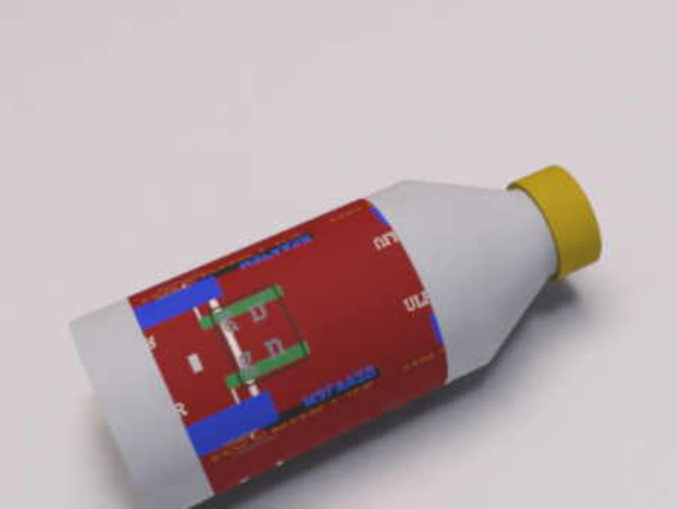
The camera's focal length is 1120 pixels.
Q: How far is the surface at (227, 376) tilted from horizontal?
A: roughly 44 degrees
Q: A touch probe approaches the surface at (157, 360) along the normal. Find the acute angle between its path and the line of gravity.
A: roughly 22 degrees
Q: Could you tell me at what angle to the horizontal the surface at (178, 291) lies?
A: roughly 15 degrees
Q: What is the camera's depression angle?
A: roughly 44 degrees
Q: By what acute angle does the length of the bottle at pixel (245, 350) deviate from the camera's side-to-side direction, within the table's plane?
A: roughly 24 degrees
